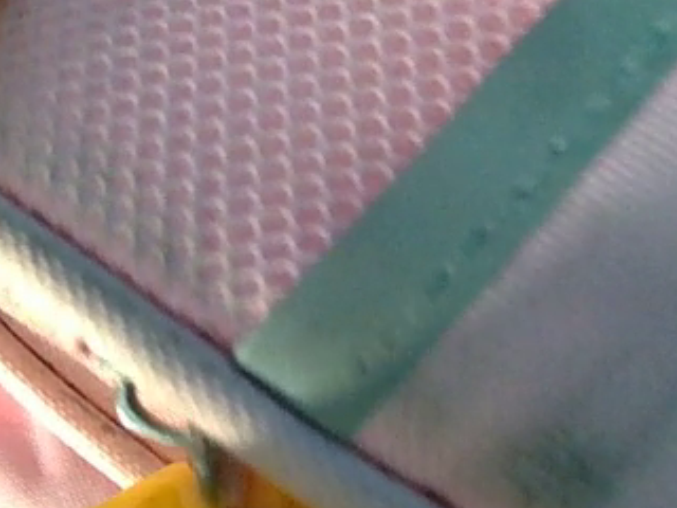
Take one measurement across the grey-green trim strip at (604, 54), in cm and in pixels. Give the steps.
Real size ~ 1.1 cm
Endpoints: (552, 7), (651, 96)
Size in pixels = sqrt((651 - 552)**2 + (96 - 7)**2) = 133 px
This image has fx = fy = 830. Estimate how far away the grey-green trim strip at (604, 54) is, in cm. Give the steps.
Depth = focal length * real size / size in pixels = 830 * 1.1 / 133 = 6.9 cm
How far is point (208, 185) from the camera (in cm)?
6.4
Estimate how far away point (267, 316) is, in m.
0.06
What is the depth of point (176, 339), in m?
0.06
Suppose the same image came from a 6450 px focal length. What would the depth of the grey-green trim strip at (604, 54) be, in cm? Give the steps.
Depth = focal length * real size / size in pixels = 6450 * 1.1 / 133 = 53.3 cm
